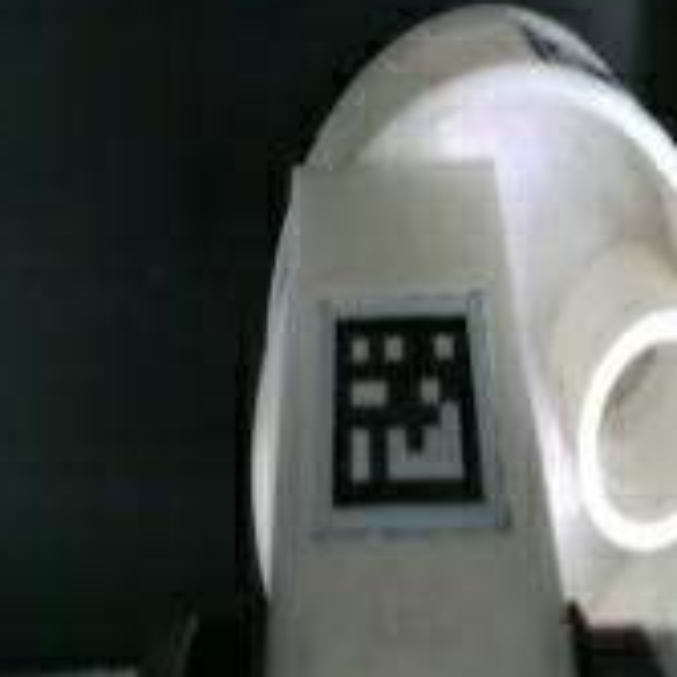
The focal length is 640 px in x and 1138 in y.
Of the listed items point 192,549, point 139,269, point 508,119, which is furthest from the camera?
point 192,549

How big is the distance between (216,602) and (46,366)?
5.6cm

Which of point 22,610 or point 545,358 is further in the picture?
point 22,610

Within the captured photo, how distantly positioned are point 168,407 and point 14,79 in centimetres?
5.4

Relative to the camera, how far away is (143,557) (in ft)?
0.576

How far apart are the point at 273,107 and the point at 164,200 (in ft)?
0.093

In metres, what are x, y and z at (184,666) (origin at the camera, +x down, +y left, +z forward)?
(0.022, 0.018, 0.077)

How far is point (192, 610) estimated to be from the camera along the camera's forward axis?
180mm

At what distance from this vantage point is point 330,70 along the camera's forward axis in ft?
0.461

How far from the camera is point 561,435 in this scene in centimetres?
14.5

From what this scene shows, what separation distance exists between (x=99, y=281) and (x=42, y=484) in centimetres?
3.8

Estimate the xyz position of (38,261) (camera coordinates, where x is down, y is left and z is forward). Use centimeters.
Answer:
(-1.0, 7.0, 15.3)

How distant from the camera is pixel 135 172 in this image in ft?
0.484

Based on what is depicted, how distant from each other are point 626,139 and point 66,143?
0.395ft

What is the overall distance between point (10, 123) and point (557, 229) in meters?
0.121

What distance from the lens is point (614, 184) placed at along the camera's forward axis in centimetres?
13.6

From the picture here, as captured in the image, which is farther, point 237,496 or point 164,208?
point 237,496

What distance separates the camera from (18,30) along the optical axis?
0.139 meters

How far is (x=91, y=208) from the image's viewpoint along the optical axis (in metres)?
0.150

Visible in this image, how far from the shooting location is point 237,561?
17.6 centimetres

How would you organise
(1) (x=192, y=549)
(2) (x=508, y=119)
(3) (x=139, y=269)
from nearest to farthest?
(2) (x=508, y=119) → (3) (x=139, y=269) → (1) (x=192, y=549)

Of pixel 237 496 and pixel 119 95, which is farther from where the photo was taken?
pixel 237 496

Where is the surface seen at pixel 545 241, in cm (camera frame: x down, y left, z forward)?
(-1.2, -4.6, 14.1)
